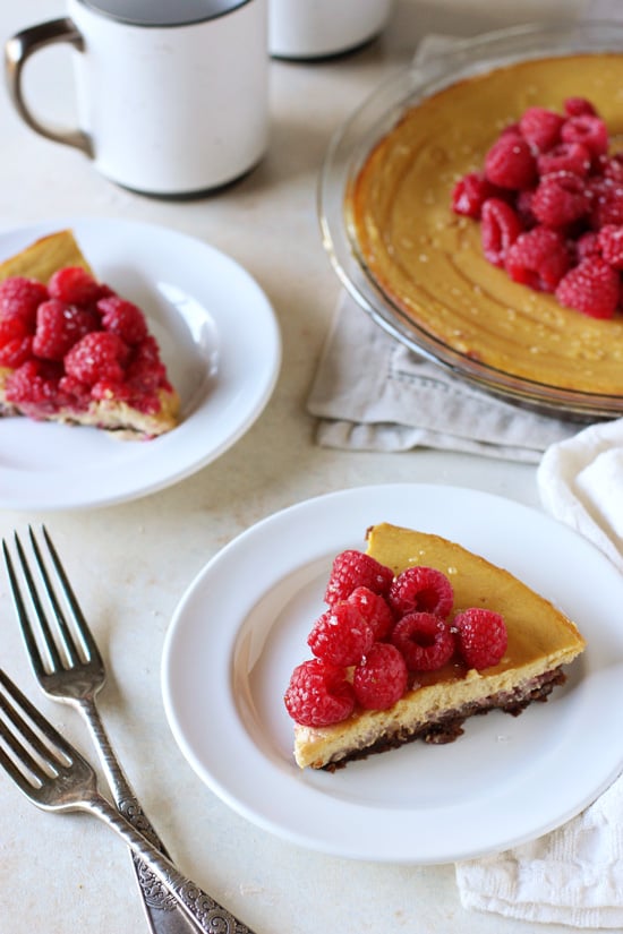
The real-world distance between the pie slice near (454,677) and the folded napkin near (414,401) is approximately 16.1 cm.
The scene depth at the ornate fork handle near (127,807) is 54.6 cm.
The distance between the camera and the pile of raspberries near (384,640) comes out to 55.7 cm.
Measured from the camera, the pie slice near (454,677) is 56.0 cm away.
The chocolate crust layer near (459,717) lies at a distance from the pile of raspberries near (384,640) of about 4.1 cm.
